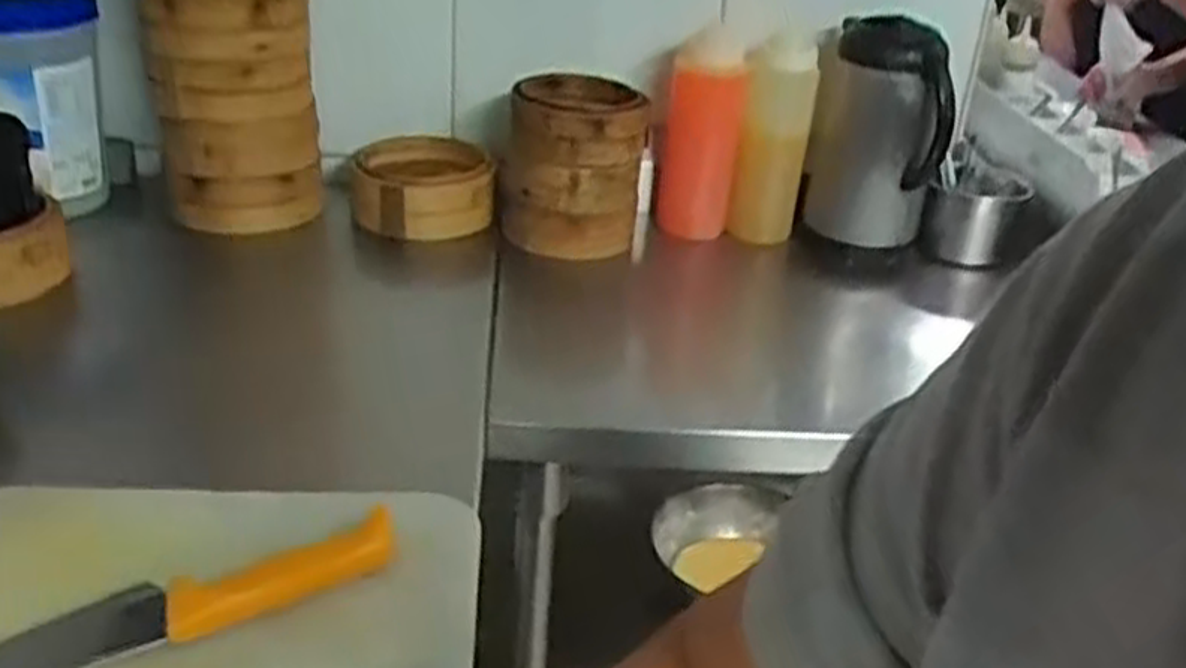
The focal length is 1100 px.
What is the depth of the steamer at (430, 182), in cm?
121.3
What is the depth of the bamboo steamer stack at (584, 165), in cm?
118.5
